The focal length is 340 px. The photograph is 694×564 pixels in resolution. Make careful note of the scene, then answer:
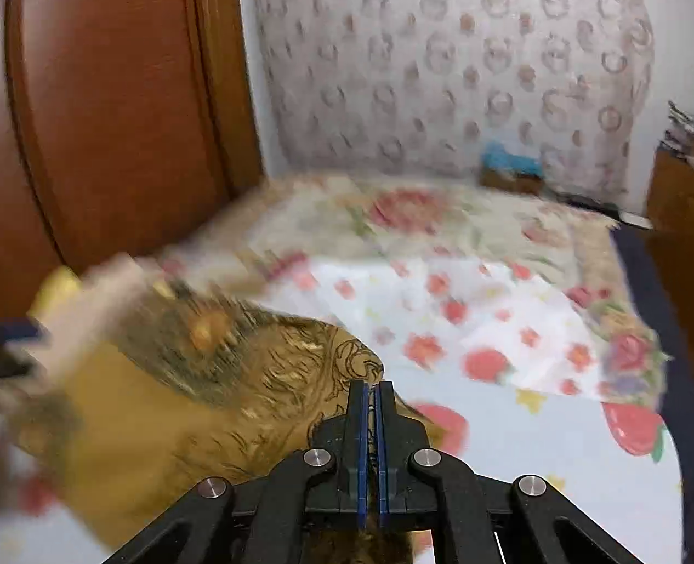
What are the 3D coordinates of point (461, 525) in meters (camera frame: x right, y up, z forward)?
(0.022, -0.049, 0.052)

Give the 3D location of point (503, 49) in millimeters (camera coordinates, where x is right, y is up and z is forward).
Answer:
(732, 1164, 1246)

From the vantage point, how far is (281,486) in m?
0.067

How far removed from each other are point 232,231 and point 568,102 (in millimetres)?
1628

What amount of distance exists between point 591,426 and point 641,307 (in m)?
0.622

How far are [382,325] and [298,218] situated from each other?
2.030 ft

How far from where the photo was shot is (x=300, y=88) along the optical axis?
1775 millimetres

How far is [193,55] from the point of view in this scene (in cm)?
96.6

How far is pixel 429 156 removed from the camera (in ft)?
5.716

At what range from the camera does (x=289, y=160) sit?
82.63 inches

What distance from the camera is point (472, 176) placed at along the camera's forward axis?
169.8cm

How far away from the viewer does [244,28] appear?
5.297ft

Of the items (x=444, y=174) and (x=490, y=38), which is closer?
(x=490, y=38)

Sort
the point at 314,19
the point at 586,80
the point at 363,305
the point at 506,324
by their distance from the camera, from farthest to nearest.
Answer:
the point at 314,19 > the point at 586,80 > the point at 363,305 > the point at 506,324

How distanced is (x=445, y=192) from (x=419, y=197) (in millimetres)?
109

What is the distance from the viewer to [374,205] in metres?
1.111

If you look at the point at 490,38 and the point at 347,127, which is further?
the point at 347,127

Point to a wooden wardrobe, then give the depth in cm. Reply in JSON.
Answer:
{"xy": [114, 124], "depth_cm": 78.0}
